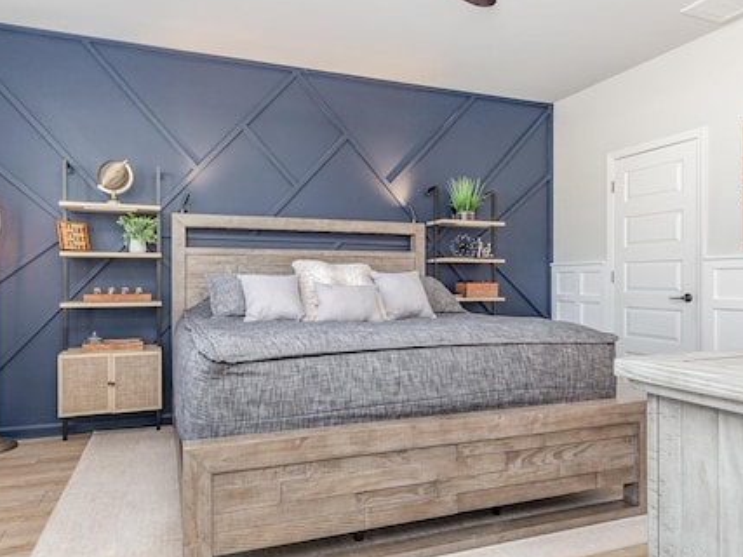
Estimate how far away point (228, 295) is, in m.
3.332
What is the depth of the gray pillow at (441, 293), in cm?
384.2
